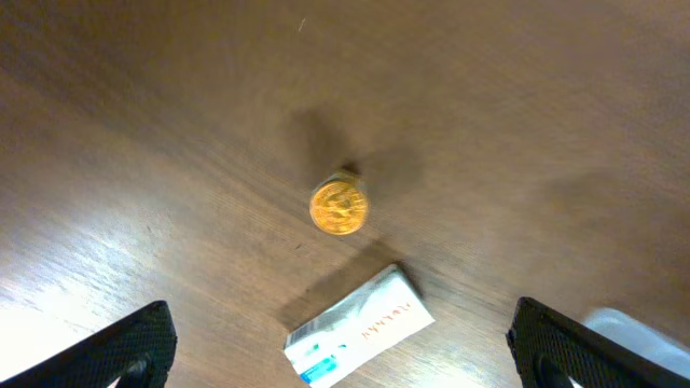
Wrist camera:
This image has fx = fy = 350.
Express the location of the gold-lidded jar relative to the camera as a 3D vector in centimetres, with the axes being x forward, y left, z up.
(24.6, 0.5, -0.7)
